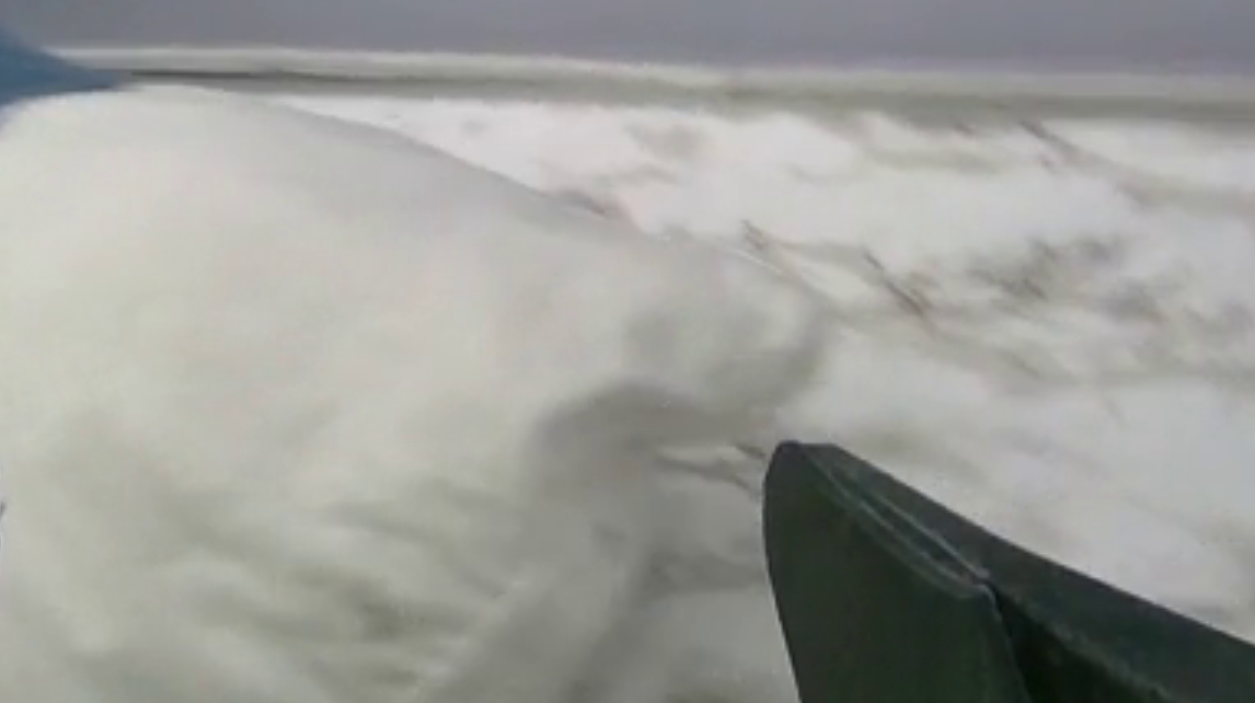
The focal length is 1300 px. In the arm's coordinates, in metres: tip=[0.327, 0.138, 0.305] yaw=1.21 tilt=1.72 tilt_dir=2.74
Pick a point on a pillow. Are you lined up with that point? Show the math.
Pillow: pixel (238, 500)
Spot straight below the gripper: below the picture
Gap right in the picture ~ -0.057 m
Gap up in the picture ~ 0.072 m
Picture right, in the arm's axes = (cos(yaw), sin(yaw)) = (cos(1.21), sin(1.21)) = (0.353, 0.936)
Picture up, in the arm's axes = (-sin(yaw), cos(yaw)) = (-0.936, 0.353)
Move = gap right * picture right + gap up * picture up = -0.057 * (0.353, 0.936) + 0.072 * (-0.936, 0.353) = (-0.088, -0.028) m
Goal = tip + move = (0.327, 0.138) + (-0.088, -0.028) = (0.239, 0.110) m
Length of the move = sqrt((-0.088)**2 + (-0.028)**2) = 0.092 m
Lined up (within 0.02 m)? 0.092 >= 0.02, so no
